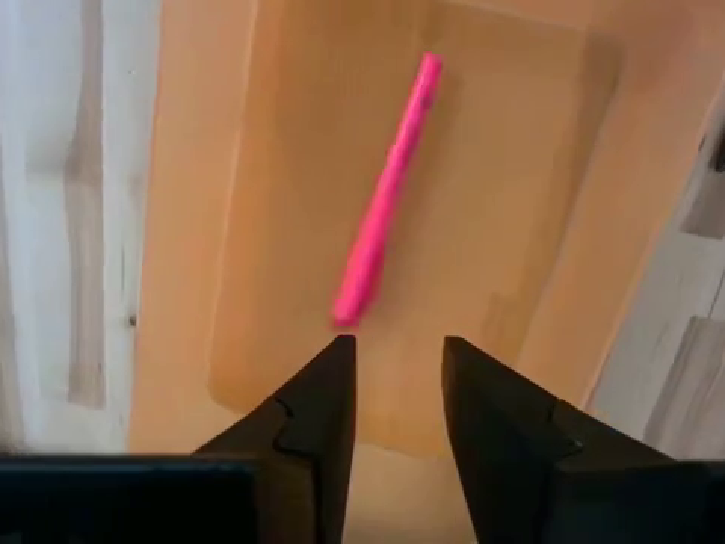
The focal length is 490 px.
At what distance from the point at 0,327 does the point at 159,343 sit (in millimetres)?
99

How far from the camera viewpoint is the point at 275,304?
0.266 m

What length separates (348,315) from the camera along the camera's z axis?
0.861 feet

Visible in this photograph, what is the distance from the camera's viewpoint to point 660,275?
239 millimetres

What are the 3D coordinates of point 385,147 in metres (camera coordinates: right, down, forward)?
(0.011, -0.060, 0.234)

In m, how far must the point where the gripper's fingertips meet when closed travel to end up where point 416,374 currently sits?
0.166

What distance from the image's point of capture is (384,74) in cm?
22.5

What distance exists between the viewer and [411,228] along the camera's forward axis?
9.67 inches

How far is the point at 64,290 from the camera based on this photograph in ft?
0.908

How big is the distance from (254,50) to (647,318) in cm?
23.3

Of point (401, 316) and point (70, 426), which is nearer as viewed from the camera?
point (401, 316)

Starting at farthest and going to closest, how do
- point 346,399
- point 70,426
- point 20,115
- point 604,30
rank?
point 70,426 > point 20,115 > point 604,30 > point 346,399

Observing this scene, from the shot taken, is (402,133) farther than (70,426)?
No

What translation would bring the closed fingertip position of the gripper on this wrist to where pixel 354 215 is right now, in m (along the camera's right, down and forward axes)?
(-0.014, -0.048, 0.137)

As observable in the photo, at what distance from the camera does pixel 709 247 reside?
0.232 meters

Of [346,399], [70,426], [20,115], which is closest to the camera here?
[346,399]

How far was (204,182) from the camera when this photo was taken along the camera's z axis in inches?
9.82

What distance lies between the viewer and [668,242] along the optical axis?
0.766ft

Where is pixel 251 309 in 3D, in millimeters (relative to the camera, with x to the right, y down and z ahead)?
(-61, 20, 268)

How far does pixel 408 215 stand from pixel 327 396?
0.177 metres

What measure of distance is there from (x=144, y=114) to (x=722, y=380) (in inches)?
12.83

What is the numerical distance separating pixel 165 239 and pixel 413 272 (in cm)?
13.3

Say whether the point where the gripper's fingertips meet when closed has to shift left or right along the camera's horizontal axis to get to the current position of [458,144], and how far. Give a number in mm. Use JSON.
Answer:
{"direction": "right", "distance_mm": 35}

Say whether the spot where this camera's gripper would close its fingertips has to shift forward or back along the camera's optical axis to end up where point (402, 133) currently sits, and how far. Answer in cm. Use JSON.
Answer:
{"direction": "forward", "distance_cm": 12.2}

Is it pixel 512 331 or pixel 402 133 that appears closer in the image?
pixel 402 133

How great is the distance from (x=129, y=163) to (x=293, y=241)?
3.67 inches

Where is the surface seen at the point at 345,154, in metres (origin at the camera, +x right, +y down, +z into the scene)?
(-0.008, -0.057, 0.238)
